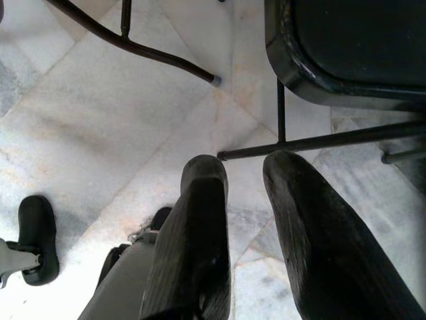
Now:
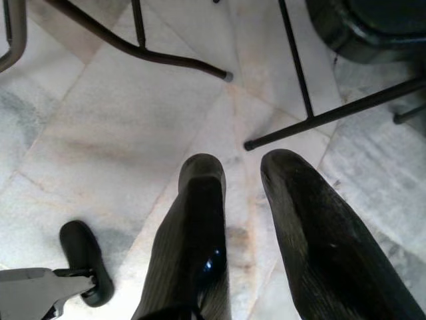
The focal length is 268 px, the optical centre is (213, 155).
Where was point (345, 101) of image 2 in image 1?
[334, 129]
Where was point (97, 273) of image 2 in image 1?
[44, 252]
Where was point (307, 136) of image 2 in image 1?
hidden
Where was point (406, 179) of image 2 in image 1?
[381, 222]
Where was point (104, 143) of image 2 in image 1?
[78, 125]
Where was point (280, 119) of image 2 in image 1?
[261, 135]
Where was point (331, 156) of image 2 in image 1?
hidden
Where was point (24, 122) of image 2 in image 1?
[4, 89]
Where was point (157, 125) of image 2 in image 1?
[134, 117]
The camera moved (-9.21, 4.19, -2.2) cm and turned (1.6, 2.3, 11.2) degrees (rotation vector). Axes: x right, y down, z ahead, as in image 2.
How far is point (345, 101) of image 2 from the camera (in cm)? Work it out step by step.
Same point in image 1: (334, 129)
Lens distortion: small
Without the rotation = (334, 129) rotated by (-1.6, -2.3, -11.2) degrees = (315, 115)
Disparity in x = 315 - 345 = -30 px
Pixels from centre = 315 - 213 = 102 px
Depth = (focal length × move right - pixels from centre × move ahead) / disparity = (268 × (-9.21) - 102 × (-2.2)) / (-30) = (-2468.28 - (-224.4)) / (-30) = -2243.88 / (-30) = 74.8 cm
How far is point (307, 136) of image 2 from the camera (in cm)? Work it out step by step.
Same point in image 1: hidden, so can't triangulate
Estimated depth ≈ 71.6 cm
